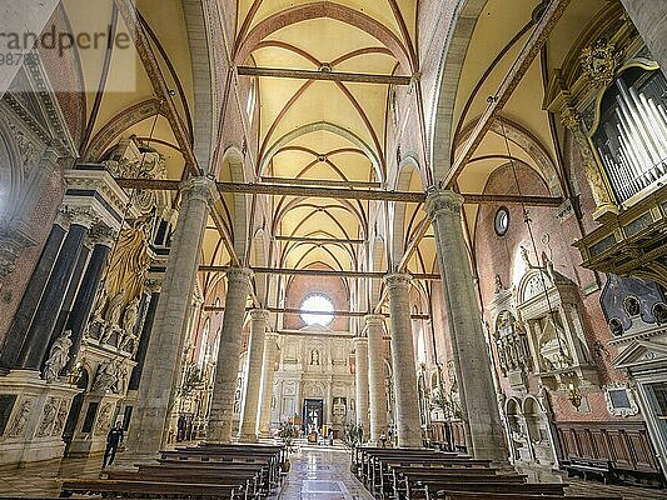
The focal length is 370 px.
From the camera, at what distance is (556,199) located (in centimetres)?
1077

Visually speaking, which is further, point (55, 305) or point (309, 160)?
point (309, 160)

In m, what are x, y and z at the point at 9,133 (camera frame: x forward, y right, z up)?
(8.38, -7.62, 2.75)

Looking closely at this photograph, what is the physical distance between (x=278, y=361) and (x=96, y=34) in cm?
2690

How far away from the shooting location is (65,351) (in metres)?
9.34

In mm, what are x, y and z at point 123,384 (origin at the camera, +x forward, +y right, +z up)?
(13874, -8111, -5184)

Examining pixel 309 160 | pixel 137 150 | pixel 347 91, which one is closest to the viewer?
pixel 137 150

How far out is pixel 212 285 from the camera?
2439 centimetres

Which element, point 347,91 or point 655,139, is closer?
point 655,139

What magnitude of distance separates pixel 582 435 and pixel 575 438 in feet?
1.18

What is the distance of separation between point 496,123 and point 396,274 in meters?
6.47

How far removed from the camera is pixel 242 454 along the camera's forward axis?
25.7 feet

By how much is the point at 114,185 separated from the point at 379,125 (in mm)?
12024

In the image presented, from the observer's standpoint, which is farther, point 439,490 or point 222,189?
point 222,189

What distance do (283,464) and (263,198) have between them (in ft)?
41.4

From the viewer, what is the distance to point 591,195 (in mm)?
9919

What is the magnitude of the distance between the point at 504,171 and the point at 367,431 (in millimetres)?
15086

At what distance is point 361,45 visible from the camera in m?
15.4

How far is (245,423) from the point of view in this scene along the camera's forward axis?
1628 cm

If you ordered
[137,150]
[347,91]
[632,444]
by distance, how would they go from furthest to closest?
[347,91], [137,150], [632,444]

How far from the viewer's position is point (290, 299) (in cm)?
3443

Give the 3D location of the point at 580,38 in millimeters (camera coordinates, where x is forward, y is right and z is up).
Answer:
(9774, 6440, 5551)

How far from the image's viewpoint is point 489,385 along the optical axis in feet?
25.5
